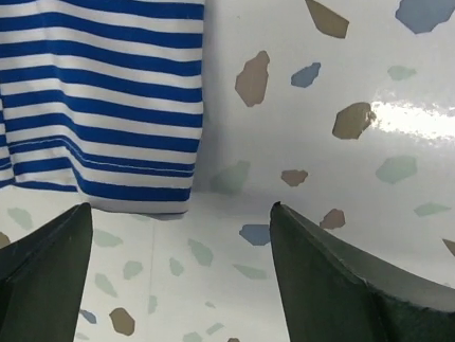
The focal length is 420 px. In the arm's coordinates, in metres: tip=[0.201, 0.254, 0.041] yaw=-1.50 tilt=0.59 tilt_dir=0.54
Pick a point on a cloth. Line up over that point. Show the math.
Cloth: at (19, 41)
Where the gripper would land: (192, 197)
Offset right in the image ≈ -0.069 m
Offset up in the image ≈ 0.058 m
Image right, in the arm's axes = (cos(yaw), sin(yaw)) = (cos(-1.50), sin(-1.50)) = (0.071, -0.997)
Image up, in the arm's axes = (-sin(yaw), cos(yaw)) = (0.997, 0.071)
Move = offset right × image right + offset up × image up = -0.069 × (0.071, -0.997) + 0.058 × (0.997, 0.071) = (0.053, 0.073) m
Target = tip + move = (0.201, 0.254) + (0.053, 0.073) = (0.254, 0.327) m
Length of the move = √(0.053² + 0.073²) = 0.090 m
Already lined up (within 0.02 m)? 0.090 ≥ 0.02, so no
